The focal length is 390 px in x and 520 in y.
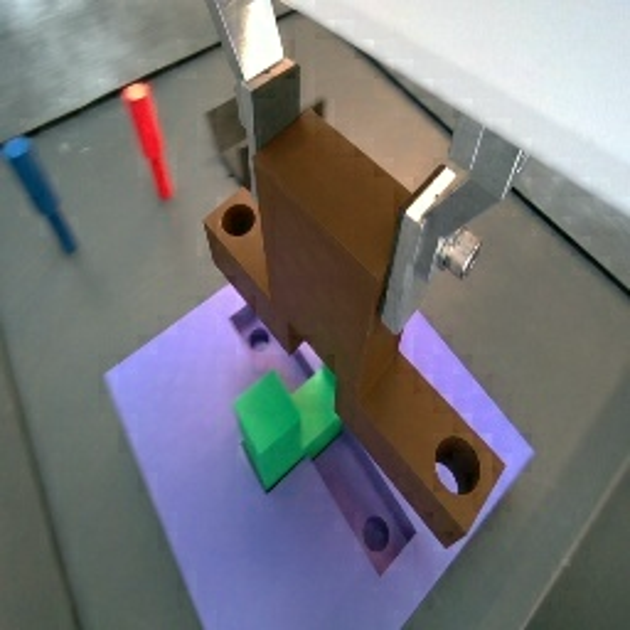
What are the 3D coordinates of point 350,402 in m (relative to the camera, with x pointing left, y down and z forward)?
(-0.022, 0.033, 0.201)

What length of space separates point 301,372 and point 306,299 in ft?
0.481

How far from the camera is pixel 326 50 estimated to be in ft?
1.953

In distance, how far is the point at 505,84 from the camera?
6.3 cm

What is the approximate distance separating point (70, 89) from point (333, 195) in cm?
52.2

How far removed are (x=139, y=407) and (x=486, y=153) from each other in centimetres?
26.6

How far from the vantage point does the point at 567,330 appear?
383 millimetres

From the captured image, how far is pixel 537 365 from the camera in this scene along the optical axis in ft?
1.201

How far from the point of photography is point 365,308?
5.71 inches

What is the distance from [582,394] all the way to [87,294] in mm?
488

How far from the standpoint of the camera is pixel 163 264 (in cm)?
41.1

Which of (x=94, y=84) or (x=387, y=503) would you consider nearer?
(x=387, y=503)

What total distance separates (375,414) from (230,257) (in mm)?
115

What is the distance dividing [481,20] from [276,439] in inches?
7.42

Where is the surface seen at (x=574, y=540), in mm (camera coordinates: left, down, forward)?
(-211, 132, 301)

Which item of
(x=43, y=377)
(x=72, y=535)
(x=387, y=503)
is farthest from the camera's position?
(x=43, y=377)

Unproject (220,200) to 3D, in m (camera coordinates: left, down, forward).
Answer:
(0.103, -0.103, 0.453)

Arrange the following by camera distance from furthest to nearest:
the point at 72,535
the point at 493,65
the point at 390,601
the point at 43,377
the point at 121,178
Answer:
the point at 121,178
the point at 43,377
the point at 72,535
the point at 390,601
the point at 493,65

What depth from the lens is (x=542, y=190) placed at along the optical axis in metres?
0.445

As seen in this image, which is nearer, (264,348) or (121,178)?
(264,348)

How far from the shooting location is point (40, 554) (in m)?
0.277

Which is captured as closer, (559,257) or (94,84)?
(559,257)

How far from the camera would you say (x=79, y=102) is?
515 mm
